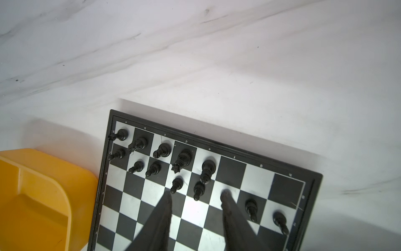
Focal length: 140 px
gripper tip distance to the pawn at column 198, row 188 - 4.4in.
